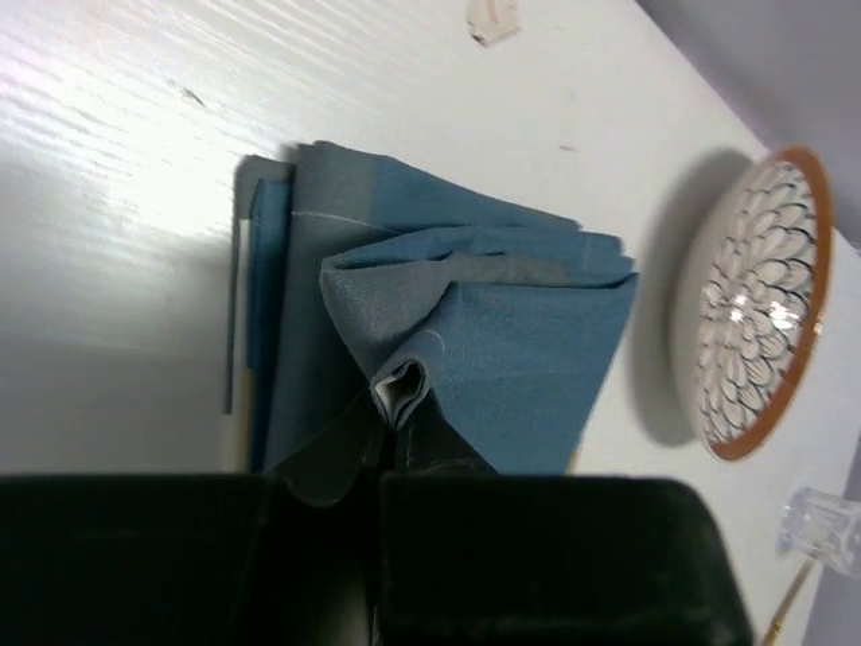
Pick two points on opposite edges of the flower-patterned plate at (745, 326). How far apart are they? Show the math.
Actual size ≈ 19.9 cm
Opposite edges: (720, 457), (778, 152)
Size in pixels = √((778 - 720)² + (457 - 152)²) = 310 px
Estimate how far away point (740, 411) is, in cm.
38.9
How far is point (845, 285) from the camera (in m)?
0.58
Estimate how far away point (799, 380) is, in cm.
40.6
